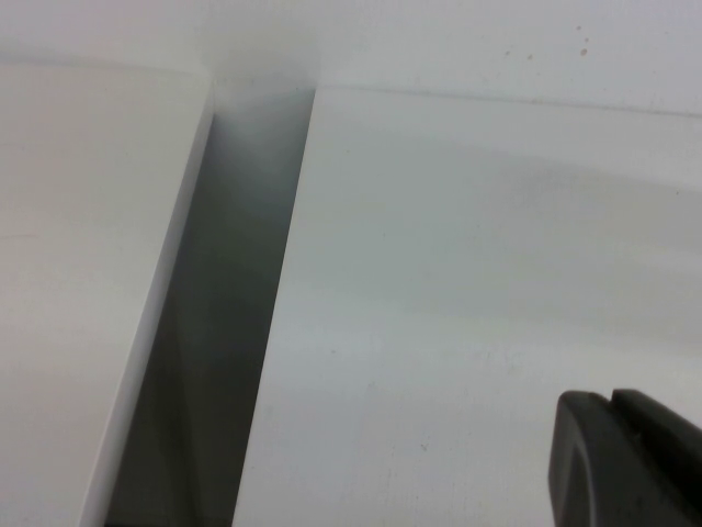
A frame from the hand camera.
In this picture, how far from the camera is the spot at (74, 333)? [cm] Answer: 31.9 cm
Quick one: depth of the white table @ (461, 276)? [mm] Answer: 374 mm
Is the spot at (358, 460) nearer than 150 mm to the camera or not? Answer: no
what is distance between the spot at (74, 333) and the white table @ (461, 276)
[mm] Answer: 205 mm
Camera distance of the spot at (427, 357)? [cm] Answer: 32.4 cm
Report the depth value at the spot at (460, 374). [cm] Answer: 31.7 cm
